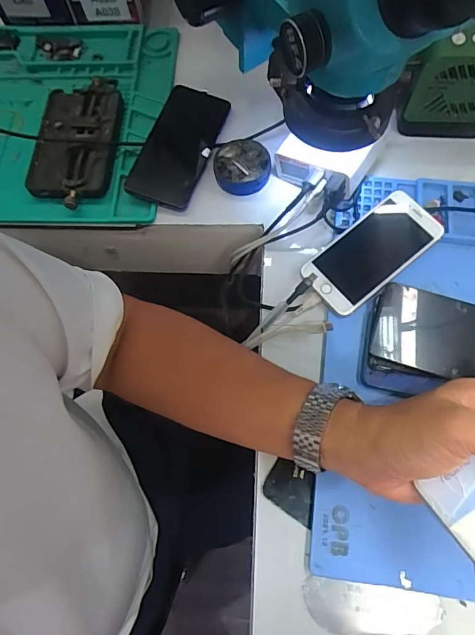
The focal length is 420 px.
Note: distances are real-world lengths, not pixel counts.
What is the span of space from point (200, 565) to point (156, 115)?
39.12 inches

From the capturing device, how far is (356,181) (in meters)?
0.431

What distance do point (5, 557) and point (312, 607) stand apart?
0.225m

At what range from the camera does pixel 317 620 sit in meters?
0.324

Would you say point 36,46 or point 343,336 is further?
point 36,46

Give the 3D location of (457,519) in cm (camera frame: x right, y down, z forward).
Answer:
(13.6, 12.5, 26.1)

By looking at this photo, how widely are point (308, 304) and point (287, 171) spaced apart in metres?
0.150

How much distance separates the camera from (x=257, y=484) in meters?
0.359

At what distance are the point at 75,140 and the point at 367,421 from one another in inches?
16.64

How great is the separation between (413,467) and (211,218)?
0.303 metres

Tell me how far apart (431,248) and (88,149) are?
37.9 cm

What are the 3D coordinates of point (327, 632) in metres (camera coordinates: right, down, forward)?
(0.069, 0.240, 0.322)

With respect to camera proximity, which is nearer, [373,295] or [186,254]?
[373,295]

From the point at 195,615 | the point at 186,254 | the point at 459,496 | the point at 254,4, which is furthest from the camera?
the point at 195,615

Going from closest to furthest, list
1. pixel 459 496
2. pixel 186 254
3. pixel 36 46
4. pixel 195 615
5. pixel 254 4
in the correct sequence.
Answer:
1. pixel 459 496
2. pixel 254 4
3. pixel 186 254
4. pixel 36 46
5. pixel 195 615

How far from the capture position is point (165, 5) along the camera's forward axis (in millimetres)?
673

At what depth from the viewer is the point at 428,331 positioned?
2.359 ft

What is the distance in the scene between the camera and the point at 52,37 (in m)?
0.579

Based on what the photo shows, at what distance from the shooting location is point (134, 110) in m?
0.513

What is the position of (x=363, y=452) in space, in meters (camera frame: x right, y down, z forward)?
(0.084, 0.090, 0.283)

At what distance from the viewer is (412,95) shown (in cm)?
42.3

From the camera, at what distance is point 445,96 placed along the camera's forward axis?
16.74 inches

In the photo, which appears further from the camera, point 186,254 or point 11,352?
point 186,254
